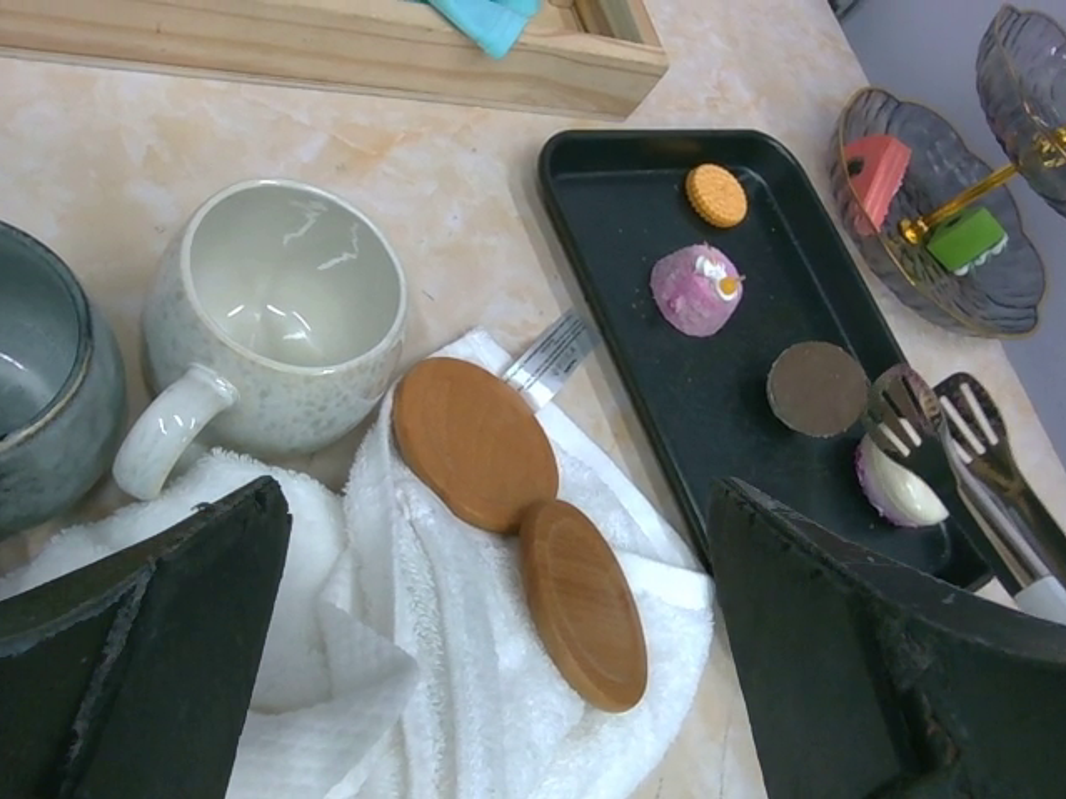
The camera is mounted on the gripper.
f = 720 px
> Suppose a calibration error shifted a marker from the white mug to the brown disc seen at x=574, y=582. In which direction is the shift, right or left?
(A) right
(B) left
A
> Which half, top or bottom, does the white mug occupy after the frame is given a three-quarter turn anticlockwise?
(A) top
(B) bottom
A
